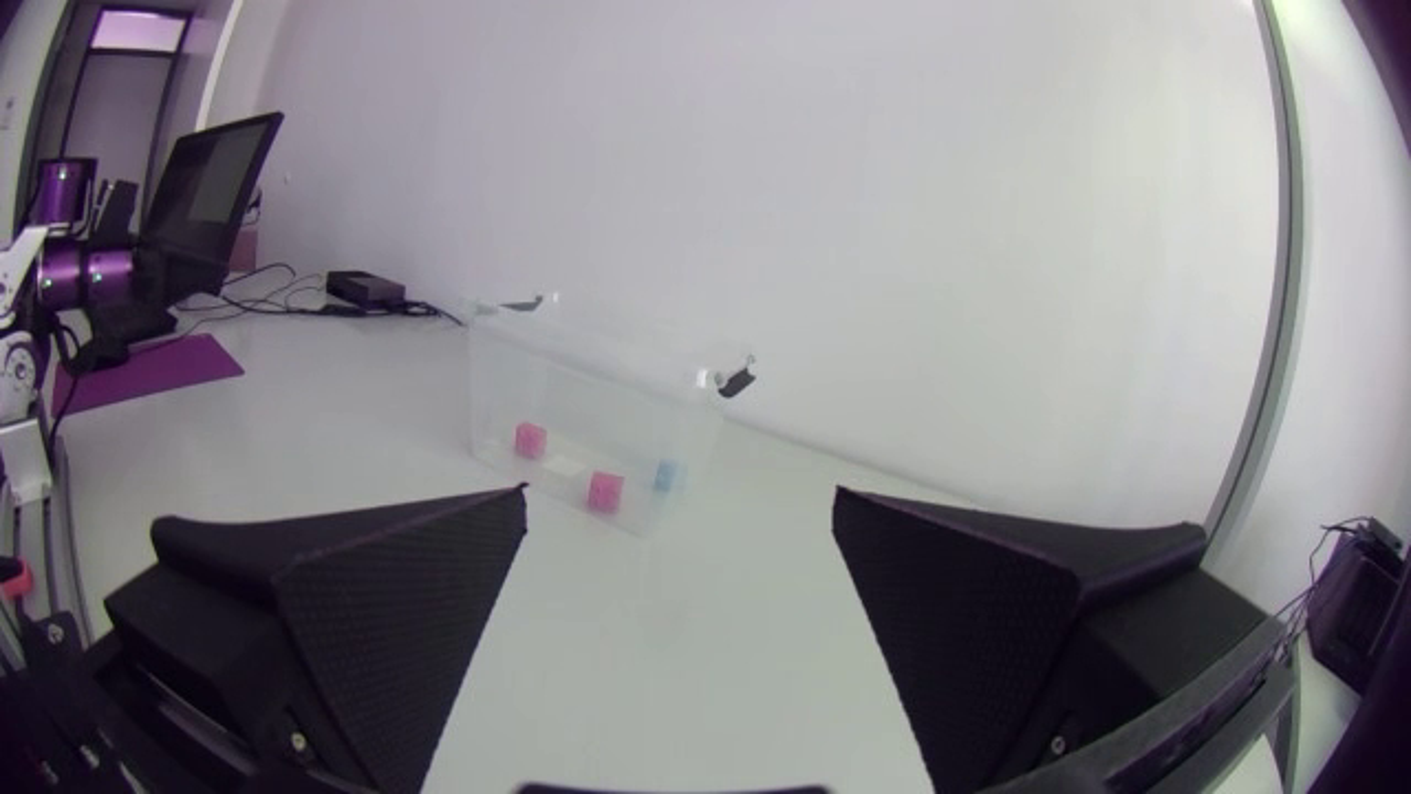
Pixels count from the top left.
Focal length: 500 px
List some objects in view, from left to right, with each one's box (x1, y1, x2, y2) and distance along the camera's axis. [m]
1. black power adapter: [324, 271, 406, 311], 0.989 m
2. clear plastic box: [470, 296, 754, 534], 0.444 m
3. pink cube: [516, 421, 547, 459], 0.485 m
4. pink cube: [589, 472, 624, 514], 0.466 m
5. light blue cube: [653, 461, 683, 492], 0.437 m

